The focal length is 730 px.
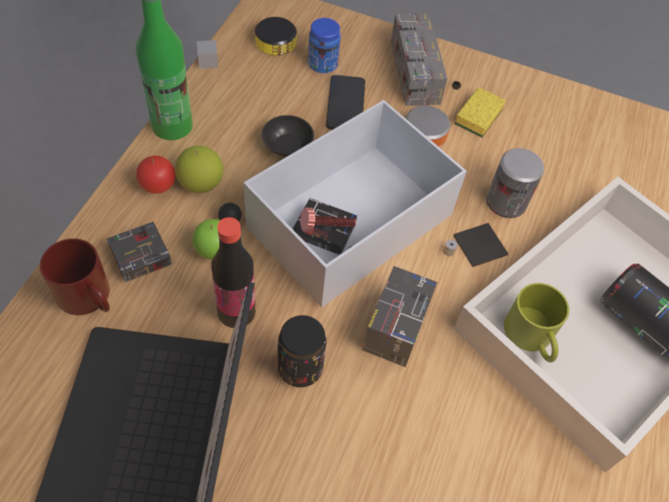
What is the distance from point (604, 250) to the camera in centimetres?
125.6

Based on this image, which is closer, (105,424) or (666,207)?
(105,424)

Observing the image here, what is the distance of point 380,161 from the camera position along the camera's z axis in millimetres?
1333

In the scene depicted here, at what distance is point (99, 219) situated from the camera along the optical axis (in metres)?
1.224

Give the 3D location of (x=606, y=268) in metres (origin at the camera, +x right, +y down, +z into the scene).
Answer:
(0.463, 0.029, 1.236)

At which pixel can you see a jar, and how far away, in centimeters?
(324,45), 138.9 centimeters

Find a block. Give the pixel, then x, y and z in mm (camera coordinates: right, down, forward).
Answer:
(207,54), at (-246, -381, 1412)

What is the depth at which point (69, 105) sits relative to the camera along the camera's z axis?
2.345m

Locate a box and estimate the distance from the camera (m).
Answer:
(326, 233), 1.201 m

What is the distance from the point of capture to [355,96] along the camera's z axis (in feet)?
4.637

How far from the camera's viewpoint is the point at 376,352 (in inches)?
43.68

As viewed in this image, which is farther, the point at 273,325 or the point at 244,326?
the point at 273,325

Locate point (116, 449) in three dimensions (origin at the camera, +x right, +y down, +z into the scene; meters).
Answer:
(-0.300, 0.274, 1.002)

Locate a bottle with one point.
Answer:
(232, 273)

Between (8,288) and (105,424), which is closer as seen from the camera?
(105,424)

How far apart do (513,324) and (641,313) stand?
197 mm

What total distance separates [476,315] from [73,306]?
1.994 feet

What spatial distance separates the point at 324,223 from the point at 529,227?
372mm

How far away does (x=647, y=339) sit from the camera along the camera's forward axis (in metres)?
1.127

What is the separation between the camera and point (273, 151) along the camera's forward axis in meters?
1.298

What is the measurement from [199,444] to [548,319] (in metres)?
0.577
